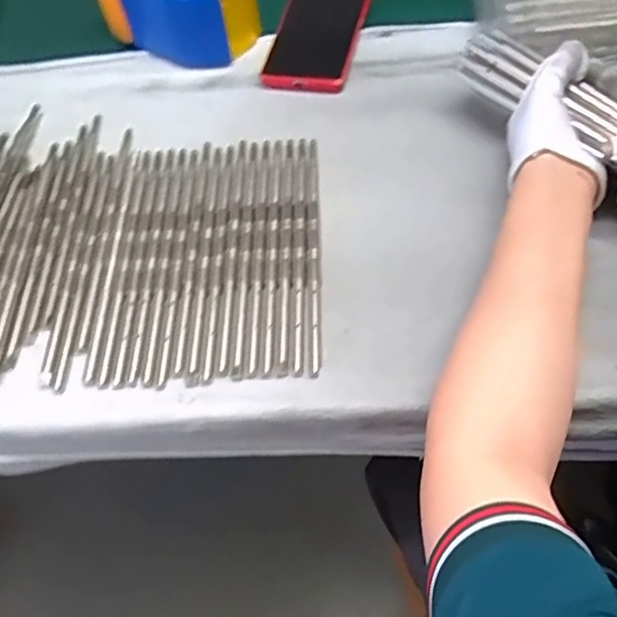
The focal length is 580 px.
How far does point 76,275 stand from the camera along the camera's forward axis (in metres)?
0.45

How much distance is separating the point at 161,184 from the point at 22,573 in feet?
2.99

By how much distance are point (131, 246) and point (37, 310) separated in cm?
8.0

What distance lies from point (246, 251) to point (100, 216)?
0.400ft

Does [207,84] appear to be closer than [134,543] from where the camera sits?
Yes

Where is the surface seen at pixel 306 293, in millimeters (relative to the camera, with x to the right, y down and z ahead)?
(0, -9, 413)

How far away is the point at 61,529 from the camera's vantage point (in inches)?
42.61

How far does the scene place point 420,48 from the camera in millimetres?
551

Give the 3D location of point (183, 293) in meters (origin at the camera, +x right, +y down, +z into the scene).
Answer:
(-0.087, -0.009, 0.425)

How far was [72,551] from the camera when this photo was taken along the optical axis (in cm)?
107.2

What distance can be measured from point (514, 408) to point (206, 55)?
431mm

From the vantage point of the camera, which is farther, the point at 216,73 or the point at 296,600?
the point at 296,600

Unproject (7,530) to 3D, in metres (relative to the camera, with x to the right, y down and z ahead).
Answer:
(-0.551, 0.413, 1.081)

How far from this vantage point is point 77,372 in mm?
404

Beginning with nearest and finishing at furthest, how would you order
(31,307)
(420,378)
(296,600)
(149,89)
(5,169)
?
(420,378) → (31,307) → (5,169) → (149,89) → (296,600)

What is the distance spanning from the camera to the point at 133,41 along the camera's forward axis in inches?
22.87

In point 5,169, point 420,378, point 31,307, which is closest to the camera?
point 420,378

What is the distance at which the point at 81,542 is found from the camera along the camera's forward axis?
1075mm

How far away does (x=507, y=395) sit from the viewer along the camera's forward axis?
0.31 meters

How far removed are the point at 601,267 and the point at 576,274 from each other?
6.3 cm

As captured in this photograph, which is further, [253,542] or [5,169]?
[253,542]

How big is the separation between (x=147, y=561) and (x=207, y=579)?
11.6 centimetres

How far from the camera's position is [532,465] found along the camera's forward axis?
293 millimetres
